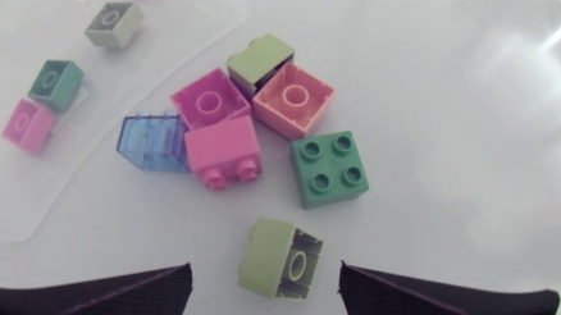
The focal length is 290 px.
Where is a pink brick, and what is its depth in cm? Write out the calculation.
Location: (220, 145)
Edges: (190, 163), (258, 145)
Size in pixels = √((258 - 190)² + (163 - 145)²) = 70 px
Physical size ≈ 3.1 cm
Depth = focal length × physical size / size in pixels = 290 × 3.1 / 70 = 12.8 cm
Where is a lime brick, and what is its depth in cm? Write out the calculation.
Location: (278, 266)
Edges: (268, 296), (291, 224)
Size in pixels = √((291 - 268)² + (296 - 224)²) = 76 px
Physical size ≈ 3.1 cm
Depth = focal length × physical size / size in pixels = 290 × 3.1 / 76 = 11.8 cm
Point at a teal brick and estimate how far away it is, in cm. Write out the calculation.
Location: (329, 172)
Edges: (322, 136), (336, 201)
Size in pixels = √((336 - 322)² + (201 - 136)²) = 66 px
Physical size ≈ 3.3 cm
Depth = focal length × physical size / size in pixels = 290 × 3.3 / 66 = 14.5 cm
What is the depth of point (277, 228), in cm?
11.8
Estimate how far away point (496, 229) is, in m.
0.144
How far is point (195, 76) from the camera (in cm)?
16.9
